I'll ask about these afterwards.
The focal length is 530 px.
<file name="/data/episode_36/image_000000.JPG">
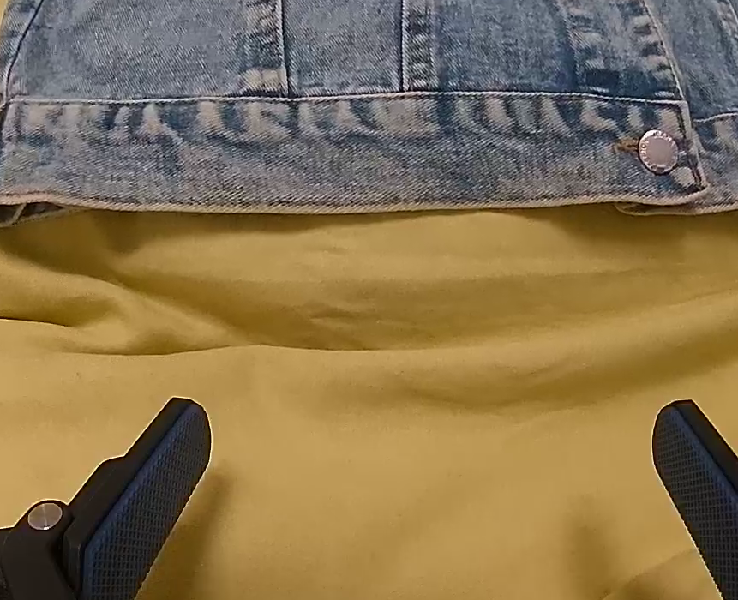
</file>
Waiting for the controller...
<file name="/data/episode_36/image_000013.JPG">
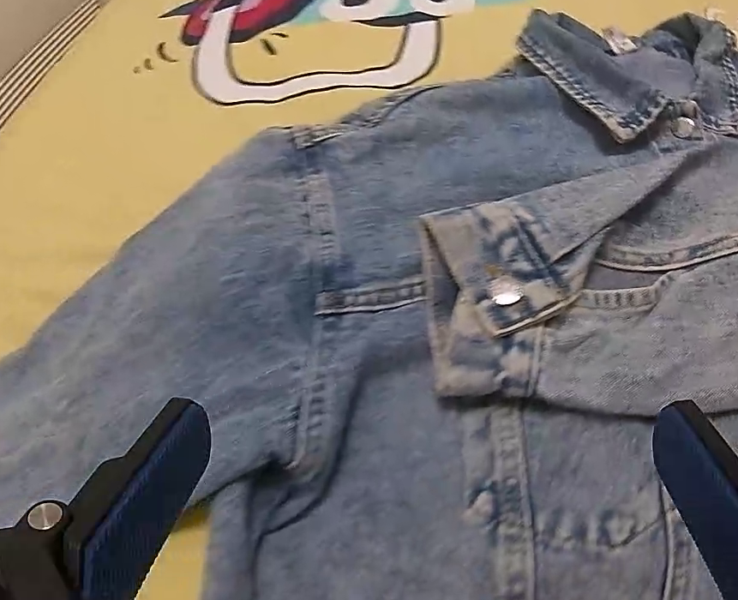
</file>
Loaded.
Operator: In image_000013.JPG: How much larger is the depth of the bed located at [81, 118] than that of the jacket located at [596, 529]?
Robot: 278 mm
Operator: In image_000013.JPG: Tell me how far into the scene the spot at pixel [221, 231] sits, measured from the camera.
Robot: 284 mm
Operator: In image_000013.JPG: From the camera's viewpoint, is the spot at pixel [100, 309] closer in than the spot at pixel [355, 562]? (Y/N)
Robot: N
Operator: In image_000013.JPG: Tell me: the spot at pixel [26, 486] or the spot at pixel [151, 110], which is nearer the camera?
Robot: The spot at pixel [26, 486]
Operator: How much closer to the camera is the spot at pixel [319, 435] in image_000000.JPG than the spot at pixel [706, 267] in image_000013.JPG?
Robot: 69 mm
